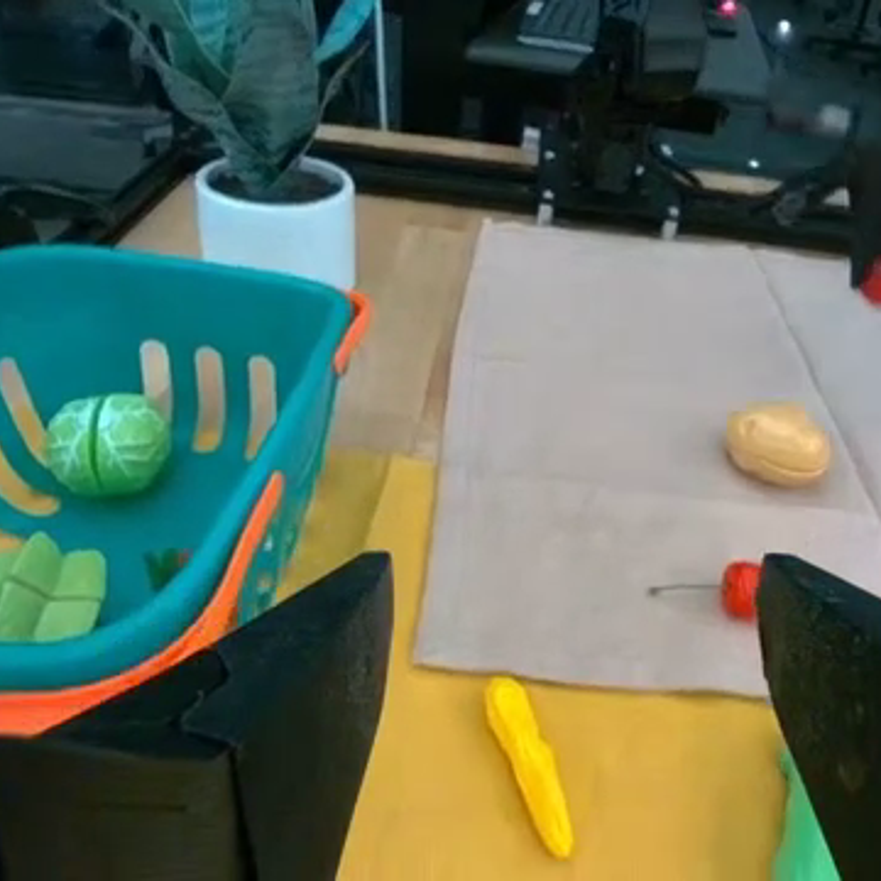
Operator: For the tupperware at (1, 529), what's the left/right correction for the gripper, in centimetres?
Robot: Left by 22.0 centimetres.
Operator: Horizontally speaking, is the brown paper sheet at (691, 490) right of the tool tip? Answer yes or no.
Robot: Yes.
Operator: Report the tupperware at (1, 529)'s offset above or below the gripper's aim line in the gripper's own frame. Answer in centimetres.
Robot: Down by 9.0 centimetres.
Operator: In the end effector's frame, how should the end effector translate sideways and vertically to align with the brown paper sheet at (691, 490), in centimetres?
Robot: Right by 8.8 centimetres; down by 10.4 centimetres.
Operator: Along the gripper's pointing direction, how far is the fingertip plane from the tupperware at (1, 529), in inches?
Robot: Approx. 7.9 inches.
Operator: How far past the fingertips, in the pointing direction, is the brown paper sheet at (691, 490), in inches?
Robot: Approx. 11.0 inches.
